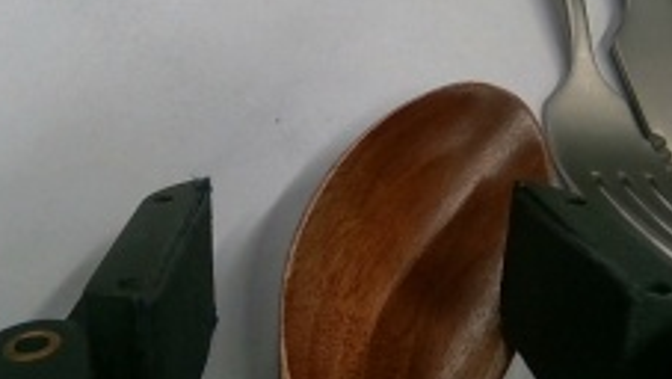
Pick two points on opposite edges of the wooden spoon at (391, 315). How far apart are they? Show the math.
Actual size ≈ 3.3 cm
Endpoints: (284, 293), (501, 339)
Size in the image = √((501 − 284)² + (339 − 293)²) = 222 px
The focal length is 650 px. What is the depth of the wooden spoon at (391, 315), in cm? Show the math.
Distance = focal length × actual size / size in the image = 650 × 3.3 / 222 = 9.7 cm
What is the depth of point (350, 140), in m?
0.129
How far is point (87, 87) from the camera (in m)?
0.126
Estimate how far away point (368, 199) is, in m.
0.101
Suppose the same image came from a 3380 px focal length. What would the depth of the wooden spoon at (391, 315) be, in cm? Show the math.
Distance = focal length × actual size / size in the image = 3380 × 3.3 / 222 = 50.2 cm
